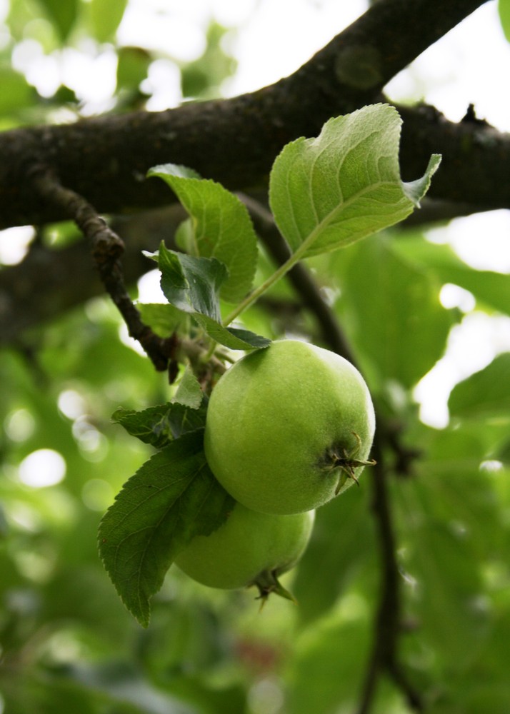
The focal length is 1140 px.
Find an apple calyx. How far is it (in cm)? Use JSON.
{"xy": [346, 463], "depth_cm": 29.3}
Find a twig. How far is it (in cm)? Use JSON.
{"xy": [105, 261], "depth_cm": 33.8}
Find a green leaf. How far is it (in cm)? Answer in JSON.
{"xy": [160, 520], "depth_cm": 31.9}
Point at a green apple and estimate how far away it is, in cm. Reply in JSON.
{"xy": [289, 427], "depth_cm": 28.8}
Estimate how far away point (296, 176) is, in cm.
32.0
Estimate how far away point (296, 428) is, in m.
0.288
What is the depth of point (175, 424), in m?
0.315
